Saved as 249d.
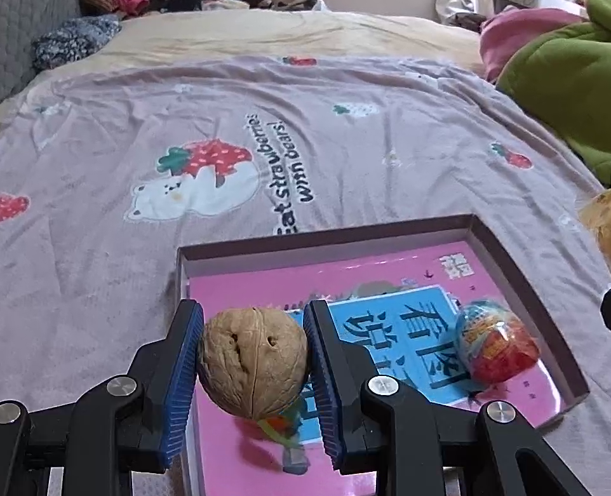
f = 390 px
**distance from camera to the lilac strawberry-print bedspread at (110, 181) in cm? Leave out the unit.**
42.3

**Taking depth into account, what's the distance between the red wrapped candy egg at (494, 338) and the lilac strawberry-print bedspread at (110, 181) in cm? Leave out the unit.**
43.1

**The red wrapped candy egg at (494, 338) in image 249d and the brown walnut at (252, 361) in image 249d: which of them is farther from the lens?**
red wrapped candy egg

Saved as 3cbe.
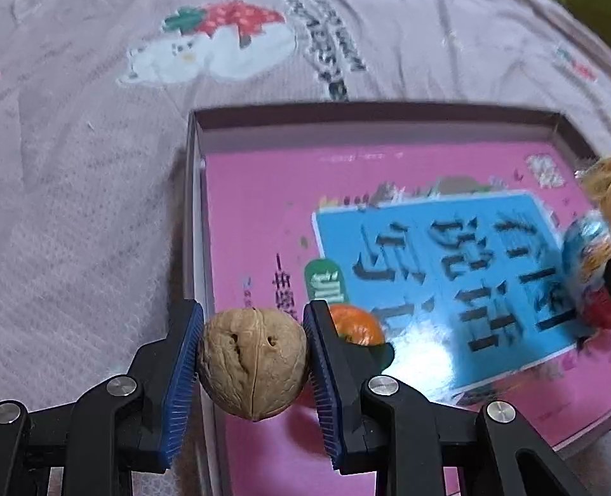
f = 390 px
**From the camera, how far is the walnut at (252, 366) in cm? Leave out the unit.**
9.7

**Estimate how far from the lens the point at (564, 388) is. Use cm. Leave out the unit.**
17.2

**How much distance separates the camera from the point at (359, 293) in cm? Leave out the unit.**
19.4

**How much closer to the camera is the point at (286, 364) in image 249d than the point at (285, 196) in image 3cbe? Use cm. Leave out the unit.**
12.4

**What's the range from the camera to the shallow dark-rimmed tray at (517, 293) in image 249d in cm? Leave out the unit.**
33.3

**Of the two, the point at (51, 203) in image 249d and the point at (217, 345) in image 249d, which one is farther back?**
point at (51, 203) in image 249d

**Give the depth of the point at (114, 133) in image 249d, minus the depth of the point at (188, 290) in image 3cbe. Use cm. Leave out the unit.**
33.9

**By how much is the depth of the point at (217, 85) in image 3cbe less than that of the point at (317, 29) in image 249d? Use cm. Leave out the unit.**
81.3

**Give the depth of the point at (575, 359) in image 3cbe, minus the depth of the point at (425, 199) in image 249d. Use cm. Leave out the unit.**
-26.8

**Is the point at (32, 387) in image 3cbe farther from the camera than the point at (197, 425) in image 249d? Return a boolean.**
false

